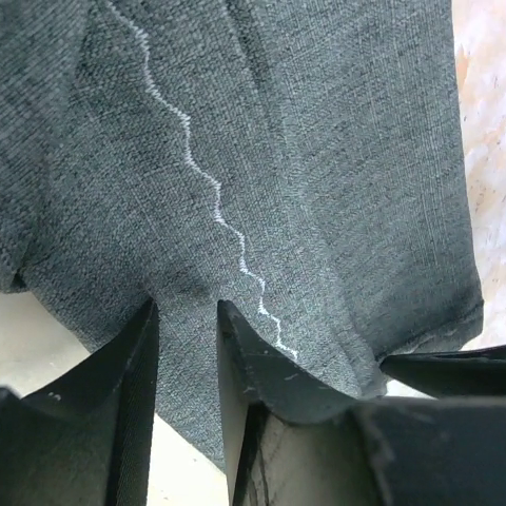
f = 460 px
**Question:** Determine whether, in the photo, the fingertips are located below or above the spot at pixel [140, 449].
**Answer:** Above

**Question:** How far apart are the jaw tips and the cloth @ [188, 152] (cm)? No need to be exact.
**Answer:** Approx. 5 centimeters

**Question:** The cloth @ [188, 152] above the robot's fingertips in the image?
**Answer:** Yes

